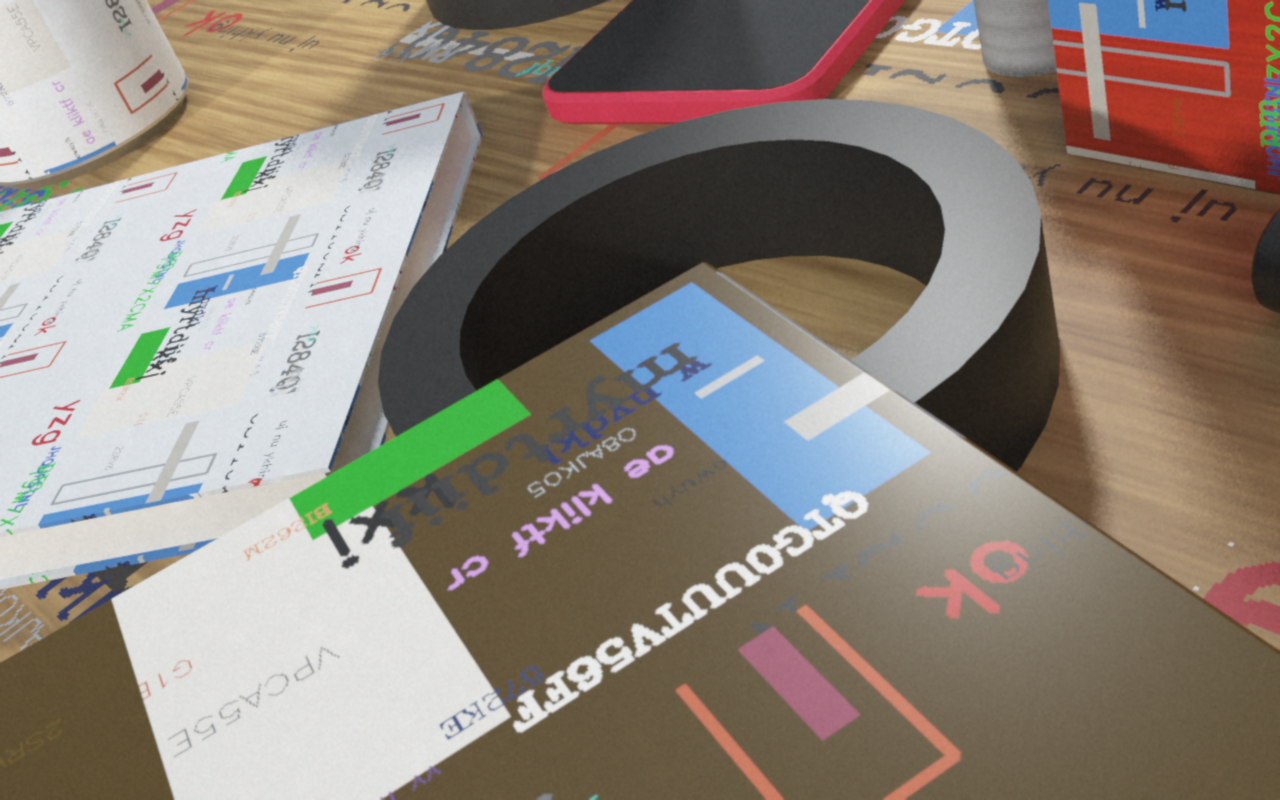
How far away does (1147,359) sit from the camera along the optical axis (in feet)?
0.663

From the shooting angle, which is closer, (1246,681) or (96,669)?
(1246,681)

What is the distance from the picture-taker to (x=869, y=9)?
0.307 metres

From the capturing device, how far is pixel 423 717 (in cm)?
10.7

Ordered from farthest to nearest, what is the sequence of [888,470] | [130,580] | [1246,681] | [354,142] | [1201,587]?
1. [354,142]
2. [130,580]
3. [1201,587]
4. [888,470]
5. [1246,681]

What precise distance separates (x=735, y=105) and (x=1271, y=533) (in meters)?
0.157

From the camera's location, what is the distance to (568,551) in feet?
0.382

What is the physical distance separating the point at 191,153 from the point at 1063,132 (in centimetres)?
23.8

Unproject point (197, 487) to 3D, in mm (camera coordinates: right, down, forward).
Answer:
(-72, 14, 227)

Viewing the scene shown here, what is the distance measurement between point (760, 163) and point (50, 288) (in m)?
0.166

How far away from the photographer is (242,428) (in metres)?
0.237

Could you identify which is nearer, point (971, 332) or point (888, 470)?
point (888, 470)

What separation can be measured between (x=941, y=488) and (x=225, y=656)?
62 mm

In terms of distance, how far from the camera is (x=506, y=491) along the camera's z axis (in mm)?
125

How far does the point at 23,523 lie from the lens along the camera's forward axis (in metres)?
0.234

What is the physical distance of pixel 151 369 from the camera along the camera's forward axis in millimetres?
264

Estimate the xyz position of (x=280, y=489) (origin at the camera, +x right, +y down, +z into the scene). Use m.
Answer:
(-0.059, 0.015, 0.226)

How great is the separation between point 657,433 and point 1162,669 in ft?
0.164

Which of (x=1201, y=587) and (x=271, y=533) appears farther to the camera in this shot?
(x=1201, y=587)

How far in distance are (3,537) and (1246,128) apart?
8.50 inches

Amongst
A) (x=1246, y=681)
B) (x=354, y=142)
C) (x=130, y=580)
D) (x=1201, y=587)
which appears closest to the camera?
(x=1246, y=681)

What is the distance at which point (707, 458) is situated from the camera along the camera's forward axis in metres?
0.121

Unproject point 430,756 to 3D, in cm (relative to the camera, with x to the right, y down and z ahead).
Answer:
(-1.6, 2.6, 10.3)
